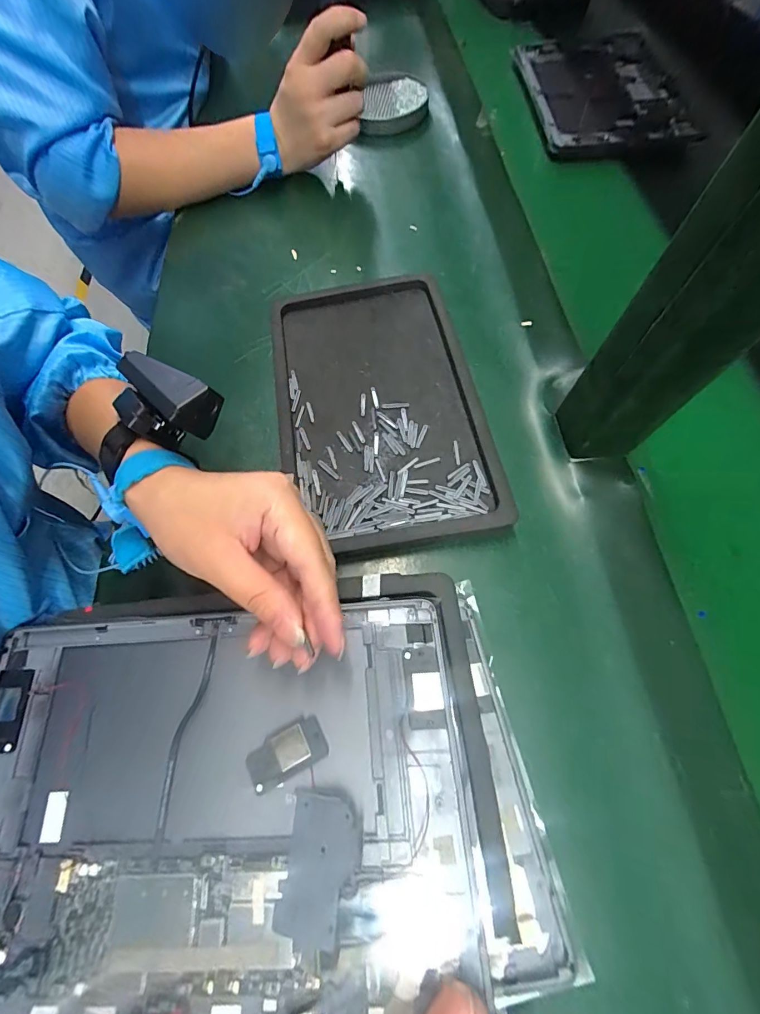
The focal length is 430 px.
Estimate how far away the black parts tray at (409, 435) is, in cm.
34.3
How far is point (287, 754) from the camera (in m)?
0.215
